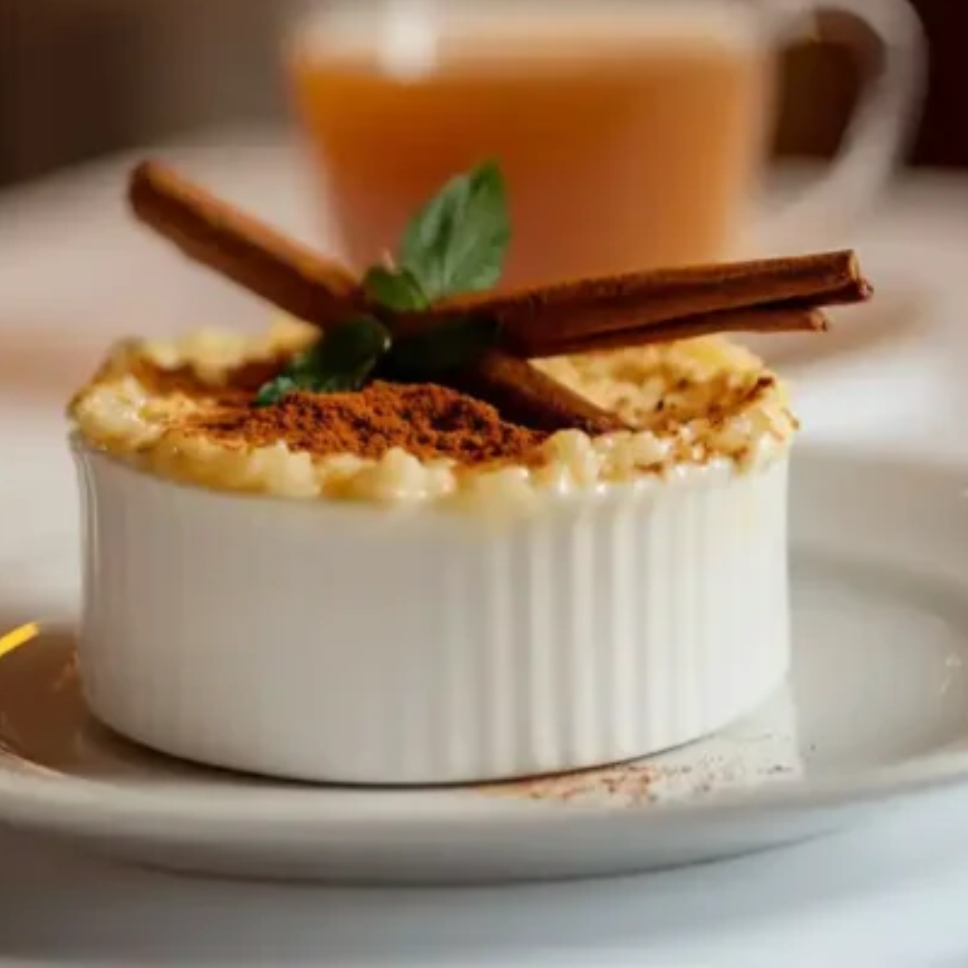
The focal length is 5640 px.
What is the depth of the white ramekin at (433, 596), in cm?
74.1
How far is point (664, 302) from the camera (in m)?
0.78
